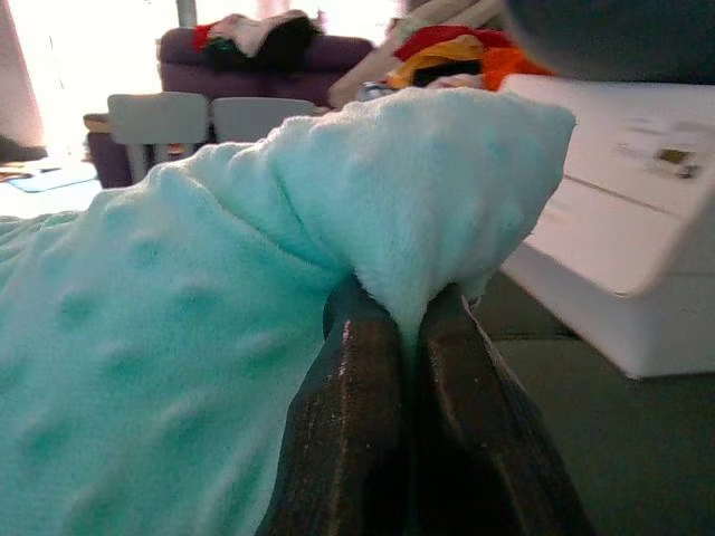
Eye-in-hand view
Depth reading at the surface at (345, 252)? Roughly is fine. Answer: 9cm.
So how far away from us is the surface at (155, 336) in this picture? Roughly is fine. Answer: 9cm.
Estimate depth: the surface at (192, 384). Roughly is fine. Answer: 9cm.
